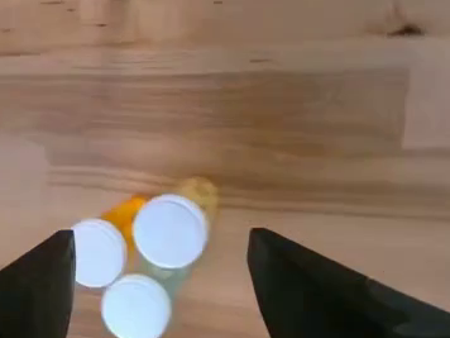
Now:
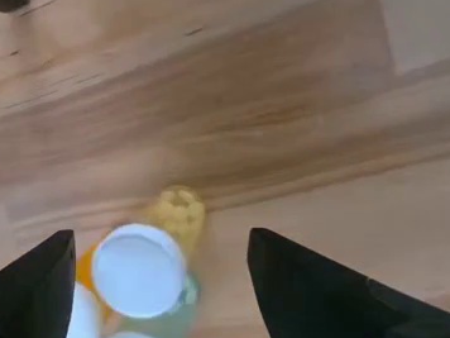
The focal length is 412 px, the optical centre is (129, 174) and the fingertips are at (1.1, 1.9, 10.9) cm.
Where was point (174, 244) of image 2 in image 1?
[203, 219]
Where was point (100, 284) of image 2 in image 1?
[137, 232]
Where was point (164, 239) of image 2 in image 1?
[198, 213]
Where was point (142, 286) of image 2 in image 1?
[169, 242]
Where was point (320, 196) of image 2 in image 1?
[315, 220]
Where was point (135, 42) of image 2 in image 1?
[209, 52]
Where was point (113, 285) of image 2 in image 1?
[146, 235]
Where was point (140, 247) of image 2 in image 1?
[179, 213]
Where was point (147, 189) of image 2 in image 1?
[176, 172]
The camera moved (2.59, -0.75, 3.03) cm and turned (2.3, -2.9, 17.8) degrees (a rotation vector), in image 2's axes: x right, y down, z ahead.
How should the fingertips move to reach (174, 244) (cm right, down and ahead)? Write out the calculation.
Same point in image 1: (203, 219)
Lens distortion: small
Without the rotation = (203, 219) rotated by (-2.3, 2.9, -17.8) degrees = (238, 208)
Disparity in x = 238 - 174 = 64 px
Pixels from centre = 238 - 129 = 109 px
Depth = (focal length · move right - pixels from centre · move ahead) / disparity = (412 · 2.59 - 109 · 3.03) / 64 = (1067.08 - 330.27) / 64 = 736.81 / 64 = 11.5 cm
Right of the camera = (x - centre x) · depth / focal length = (174 - 129) · 11.5 / 412 = 1.3 cm
Down from the camera = (y - centre y) · depth / focal length = (244 - 174) · 11.5 / 412 = 2.0 cm
Offset = (right, down, depth) - fingertips = (1.3, 2.0, 11.5) - (1.1, 1.9, 10.9) = (0.2, 0.1, 0.6) cm
If I closed now, would that point be between the fingertips? maybe
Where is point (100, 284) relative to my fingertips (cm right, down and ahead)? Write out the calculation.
Same point in image 1: (137, 232)
Lens distortion: small
Without the rotation = (137, 232) rotated by (-2.3, 2.9, -17.8) degrees = (178, 240)
Disparity in x = 178 - 100 = 78 px
Pixels from centre = 178 - 129 = 49 px
Depth = (focal length · move right - pixels from centre · move ahead) / disparity = (412 · 2.59 - 49 · 3.03) / 78 = (1067.08 - 148.47) / 78 = 918.61 / 78 = 11.8 cm
Right of the camera = (x - centre x) · depth / focal length = (100 - 129) · 11.8 / 412 = -0.8 cm
Down from the camera = (y - centre y) · depth / focal length = (284 - 174) · 11.8 / 412 = 3.2 cm
Offset = (right, down, depth) - fingertips = (-0.8, 3.2, 11.8) - (1.1, 1.9, 10.9) = (-1.9, 1.3, 0.9) cm
If I closed now, would that point be between the fingertips? maybe
